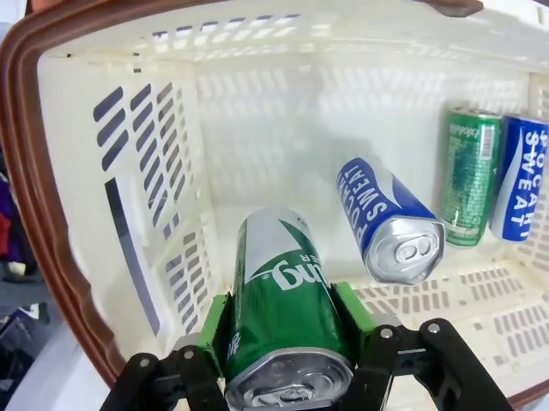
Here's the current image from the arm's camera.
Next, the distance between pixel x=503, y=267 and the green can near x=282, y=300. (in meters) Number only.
0.339
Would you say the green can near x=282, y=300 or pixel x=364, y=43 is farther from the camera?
pixel x=364, y=43
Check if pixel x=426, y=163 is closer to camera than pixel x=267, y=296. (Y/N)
N
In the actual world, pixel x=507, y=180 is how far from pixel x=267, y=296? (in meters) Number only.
0.279
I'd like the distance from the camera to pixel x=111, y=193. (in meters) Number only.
0.137
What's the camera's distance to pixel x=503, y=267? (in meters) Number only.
0.308
